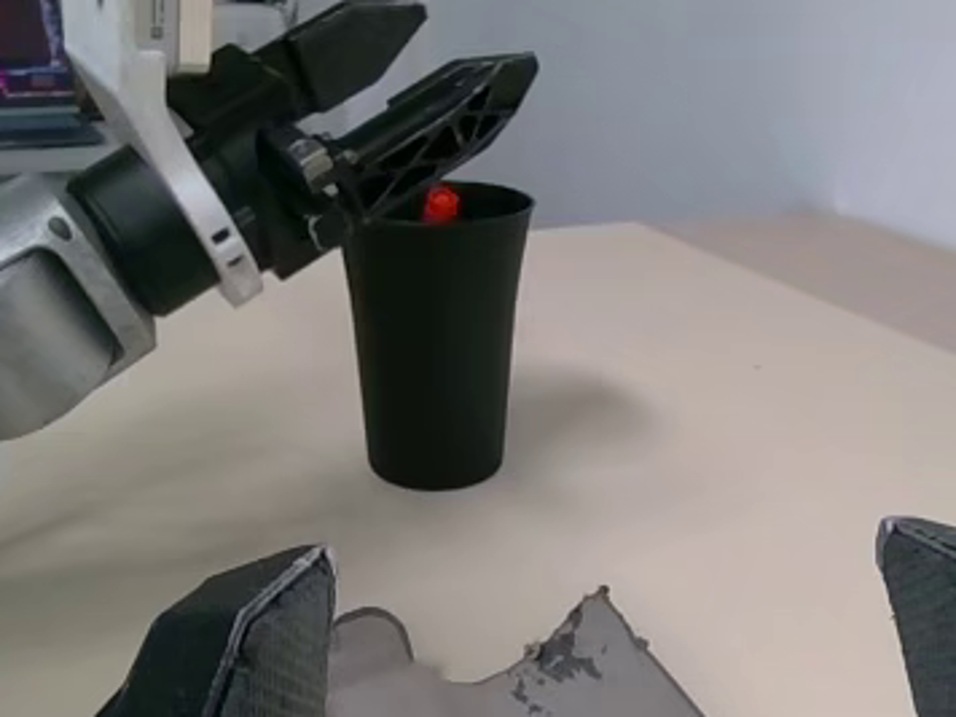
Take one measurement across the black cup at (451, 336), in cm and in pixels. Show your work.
True size ≈ 6.4 cm
Opposite edges: (354, 325), (512, 344)
Size in pixels = √((512 − 354)² + (344 − 325)²) = 159 px
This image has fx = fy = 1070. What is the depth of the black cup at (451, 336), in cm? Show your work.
Distance = focal length × true size ÷ size in pixels = 1070 × 6.4 ÷ 159 = 43.1 cm
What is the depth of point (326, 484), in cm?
44.7
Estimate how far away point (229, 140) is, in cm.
30.5
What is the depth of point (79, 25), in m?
0.28
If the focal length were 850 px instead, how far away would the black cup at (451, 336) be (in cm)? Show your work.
Distance = focal length × true size ÷ size in pixels = 850 × 6.4 ÷ 159 = 34.2 cm
